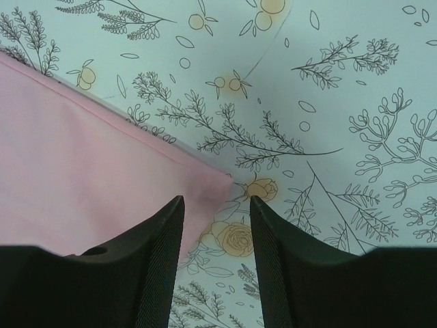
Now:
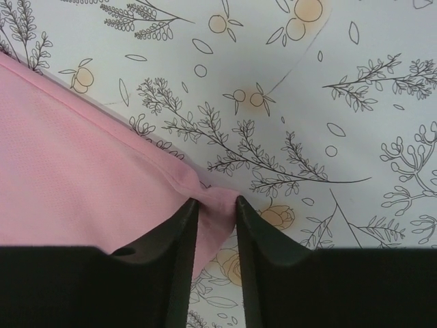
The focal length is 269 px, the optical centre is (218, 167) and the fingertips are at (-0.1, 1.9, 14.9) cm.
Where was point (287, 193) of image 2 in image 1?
[269, 167]
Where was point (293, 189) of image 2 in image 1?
[274, 163]
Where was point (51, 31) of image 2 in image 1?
[58, 39]
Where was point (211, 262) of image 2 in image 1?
[206, 234]
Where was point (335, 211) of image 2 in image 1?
[314, 181]
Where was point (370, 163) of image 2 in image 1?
[340, 135]
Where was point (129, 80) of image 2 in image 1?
[125, 76]
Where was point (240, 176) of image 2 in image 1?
[226, 154]
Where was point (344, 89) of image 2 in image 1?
[310, 70]
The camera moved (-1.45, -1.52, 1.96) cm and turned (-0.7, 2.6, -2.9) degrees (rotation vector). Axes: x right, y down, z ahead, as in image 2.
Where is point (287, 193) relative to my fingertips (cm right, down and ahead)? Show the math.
Match in image 1: (269, 167)
Lens distortion: small
Corrected for the turn = (269, 167) rotated by (0.7, -2.6, 2.9) degrees = (256, 166)
Parallax in x = 256 - 287 = -31 px
Pixels from centre = 256 - 218 = 38 px
Depth = (focal length × move right - pixels from centre × move ahead) / parallax = (269 × (-1.45) - 38 × 1.96) / (-31) = (-390.05 - 74.48) / (-31) = -464.53 / (-31) = 15.0 cm
Right of the camera = (x - centre x) × depth / focal length = (287 - 218) × 15.0 / 269 = 3.8 cm
Down from the camera = (y - centre y) × depth / focal length = (193 - 167) × 15.0 / 269 = 1.4 cm
Offset = (right, down, depth) - fingertips = (3.8, 1.4, 15.0) - (-0.1, 1.9, 14.9) = (3.9, -0.5, 0.1) cm
Between the fingers? maybe
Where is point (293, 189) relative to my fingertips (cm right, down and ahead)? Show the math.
Match in image 1: (274, 163)
Lens distortion: small
Corrected for the turn = (274, 163) rotated by (0.7, -2.6, 2.9) degrees = (262, 162)
Parallax in x = 262 - 293 = -31 px
Pixels from centre = 262 - 218 = 44 px
Depth = (focal length × move right - pixels from centre × move ahead) / parallax = (269 × (-1.45) - 44 × 1.96) / (-31) = (-390.05 - 86.24) / (-31) = -476.29 / (-31) = 15.4 cm
Right of the camera = (x - centre x) × depth / focal length = (293 - 218) × 15.4 / 269 = 4.3 cm
Down from the camera = (y - centre y) × depth / focal length = (189 - 167) × 15.4 / 269 = 1.3 cm
Offset = (right, down, depth) - fingertips = (4.3, 1.3, 15.4) - (-0.1, 1.9, 14.9) = (4.4, -0.6, 0.5) cm
Between the fingers? maybe
